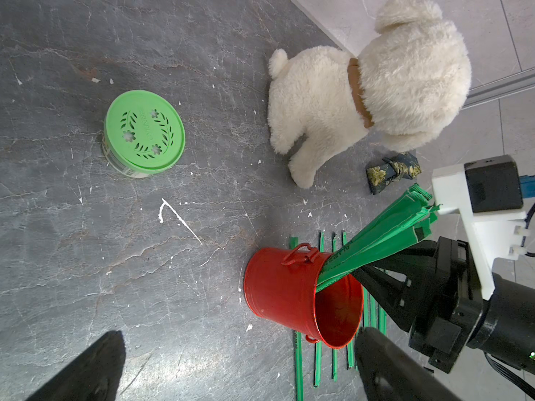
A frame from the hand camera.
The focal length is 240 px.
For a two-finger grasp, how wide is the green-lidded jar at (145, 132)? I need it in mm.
Looks like 68mm.
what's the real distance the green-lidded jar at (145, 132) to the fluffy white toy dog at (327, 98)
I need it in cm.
Looks like 23cm.
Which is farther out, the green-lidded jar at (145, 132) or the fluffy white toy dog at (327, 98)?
The fluffy white toy dog lies farther out.
